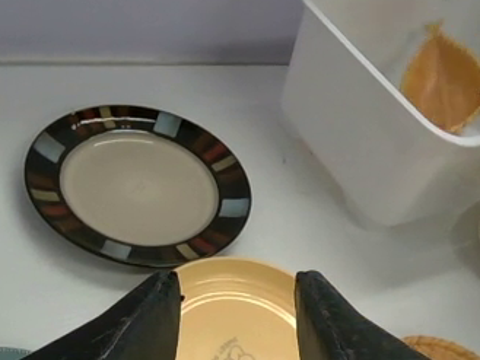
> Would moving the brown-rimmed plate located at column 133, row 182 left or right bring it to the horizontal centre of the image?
right
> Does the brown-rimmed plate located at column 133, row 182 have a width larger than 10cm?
yes
